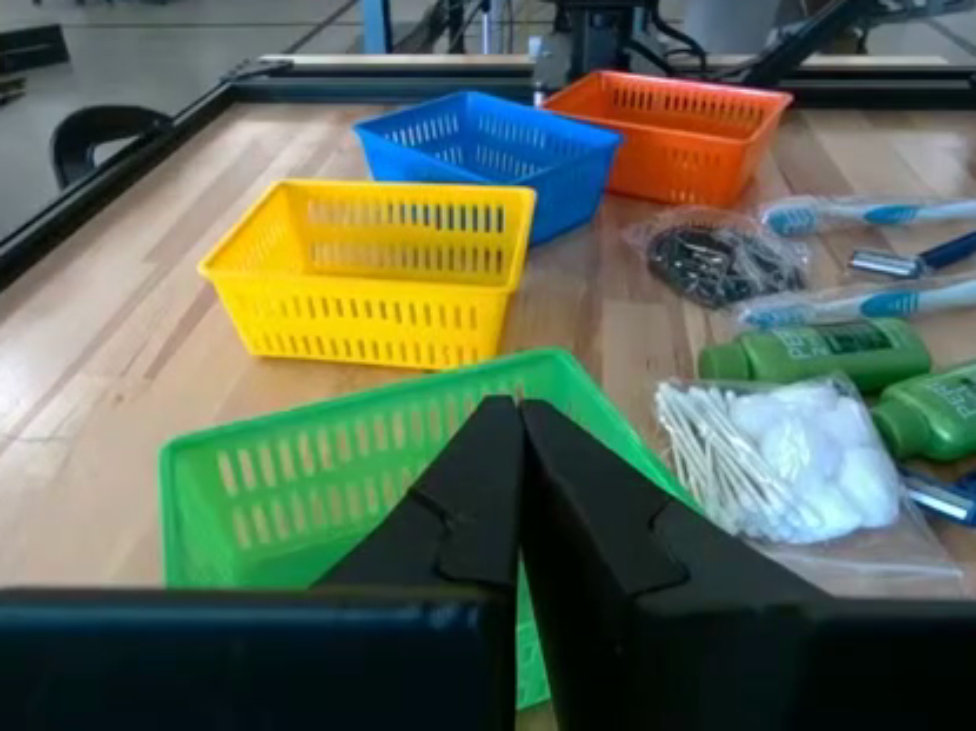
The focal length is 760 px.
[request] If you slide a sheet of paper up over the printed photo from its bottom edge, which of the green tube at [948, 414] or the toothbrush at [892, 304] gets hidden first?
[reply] The green tube.
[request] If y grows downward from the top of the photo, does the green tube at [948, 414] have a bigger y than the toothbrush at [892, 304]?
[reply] Yes.
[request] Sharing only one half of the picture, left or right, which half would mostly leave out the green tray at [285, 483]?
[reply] Right.
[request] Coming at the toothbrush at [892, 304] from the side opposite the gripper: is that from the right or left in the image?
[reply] Right.
